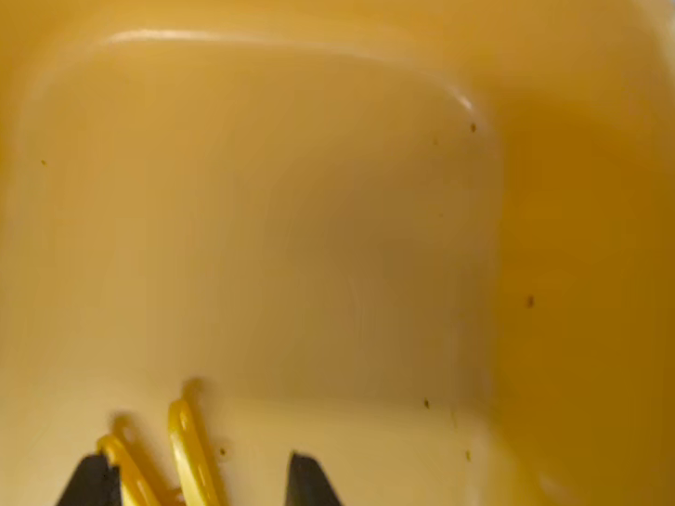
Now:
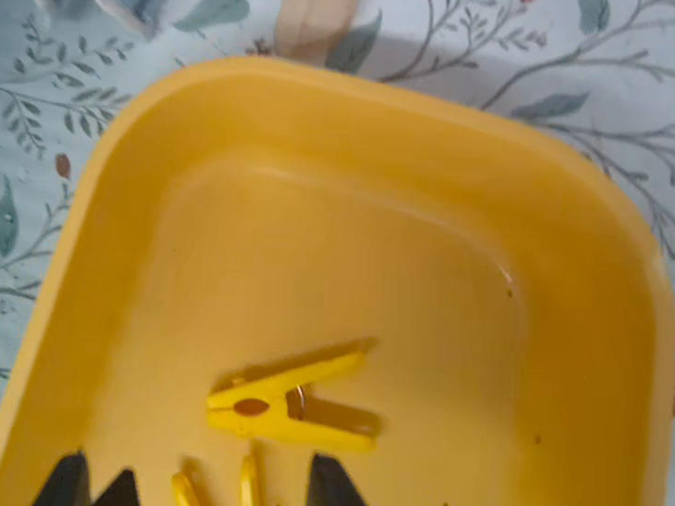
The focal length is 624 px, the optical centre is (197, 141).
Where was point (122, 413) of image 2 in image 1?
[7, 381]
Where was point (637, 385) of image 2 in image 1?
[667, 207]
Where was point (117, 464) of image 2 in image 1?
[15, 445]
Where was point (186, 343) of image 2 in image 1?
[77, 276]
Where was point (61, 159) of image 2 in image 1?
out of view
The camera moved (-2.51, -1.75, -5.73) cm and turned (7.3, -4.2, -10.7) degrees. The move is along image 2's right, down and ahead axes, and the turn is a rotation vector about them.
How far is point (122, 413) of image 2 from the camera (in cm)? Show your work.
Match in image 1: (7, 381)
Lens distortion: small, but non-square pixels can throw off triangulation
Depth ≈ 22.6 cm
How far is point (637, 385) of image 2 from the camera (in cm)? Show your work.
Match in image 1: (667, 207)
Lens distortion: small, but non-square pixels can throw off triangulation
Depth ≈ 16.0 cm
